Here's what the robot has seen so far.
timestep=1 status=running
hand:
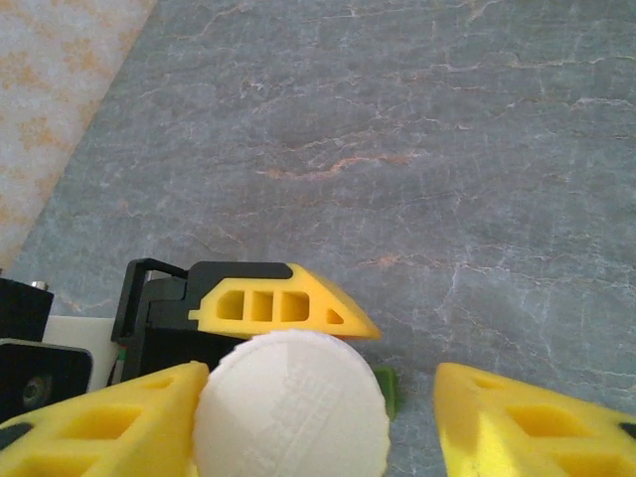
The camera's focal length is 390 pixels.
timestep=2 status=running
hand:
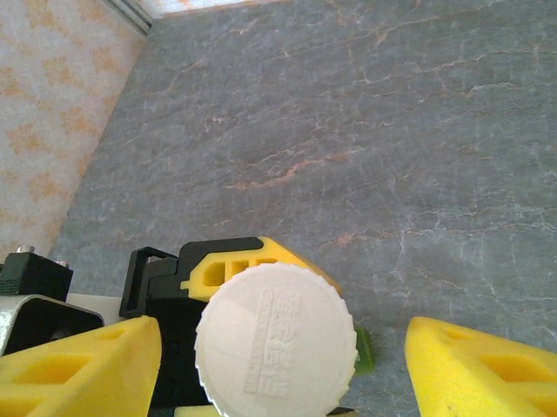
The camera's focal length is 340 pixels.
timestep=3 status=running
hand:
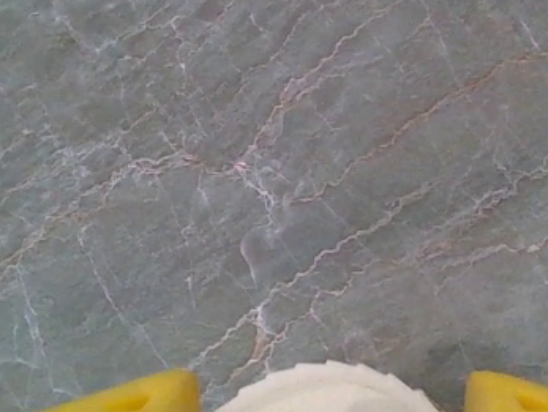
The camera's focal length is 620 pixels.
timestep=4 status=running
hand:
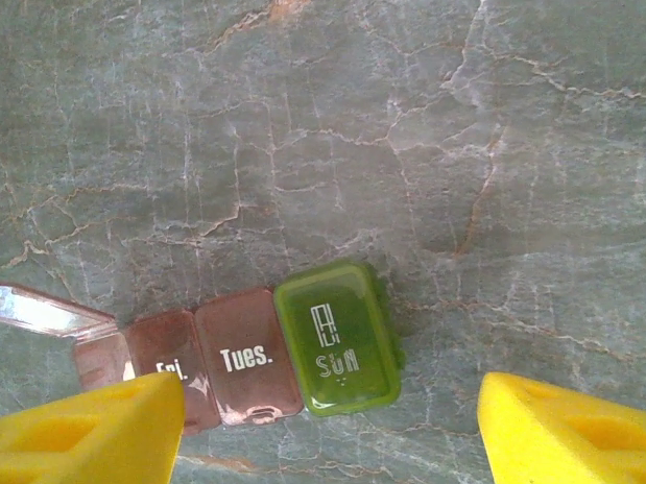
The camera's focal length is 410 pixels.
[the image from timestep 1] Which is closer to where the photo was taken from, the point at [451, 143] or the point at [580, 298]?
Pretty sure it's the point at [580, 298].
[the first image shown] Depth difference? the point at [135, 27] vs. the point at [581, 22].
Roughly 33 cm.
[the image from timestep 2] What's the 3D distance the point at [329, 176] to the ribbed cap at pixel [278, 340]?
Roughly 33 cm.
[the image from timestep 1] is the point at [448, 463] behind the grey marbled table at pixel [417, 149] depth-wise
No.
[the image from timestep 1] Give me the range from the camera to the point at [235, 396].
The point at [235, 396] sits about 8 cm away.
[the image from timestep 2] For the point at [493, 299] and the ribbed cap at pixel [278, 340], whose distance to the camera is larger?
The point at [493, 299], I'd say.
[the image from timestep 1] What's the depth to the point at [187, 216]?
Maybe 47 cm.
